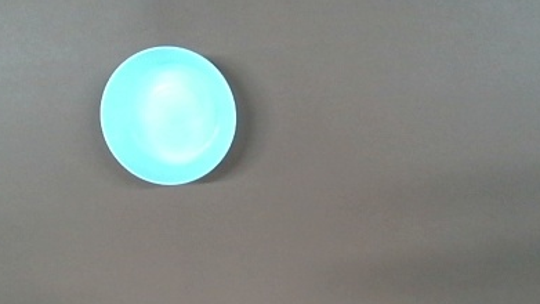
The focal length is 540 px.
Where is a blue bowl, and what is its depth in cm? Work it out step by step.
Location: (167, 114)
Opposite edges: (168, 47), (168, 184)
Span in pixels = 184 - 47 = 137 px
Physical span ~ 12.0 cm
Depth = focal length * physical span / span in pixels = 540 * 12.0 / 137 = 47.3 cm
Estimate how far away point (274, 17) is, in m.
0.48
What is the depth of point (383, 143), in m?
0.50
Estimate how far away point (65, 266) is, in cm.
55.0
